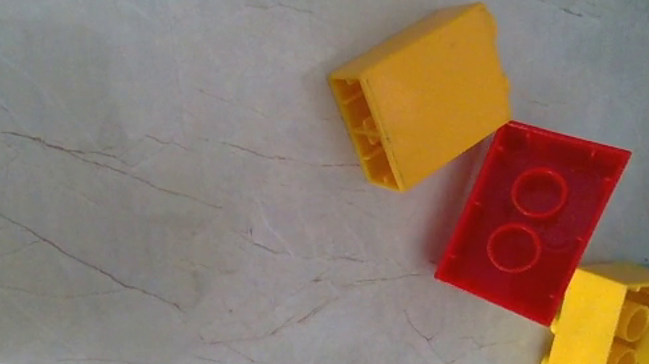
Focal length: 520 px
distance camera the red lego at [546, 183]
A rough figure will do. Use a full sentence.
=> The image puts the red lego at [546, 183] at a depth of 14 centimetres.
Let me know the length of the red lego at [546, 183]. A rough figure will do. Use a full sentence.
=> The maximum extent of the red lego at [546, 183] is roughly 5 centimetres.
distance camera the yellow-orange lego at [426, 94]
A rough figure will do. Use a full sentence.
=> The yellow-orange lego at [426, 94] lies at roughly 12 centimetres from the camera.
Would a 9 centimetres slot accommodate the yellow-orange lego at [426, 94] widthwise? Answer yes or no.
=> yes
Tell me the distance between the yellow-orange lego at [426, 94] and the red lego at [546, 183]. A rough figure will do. Use a full sentence.
=> The yellow-orange lego at [426, 94] and the red lego at [546, 183] are 4 centimetres apart.
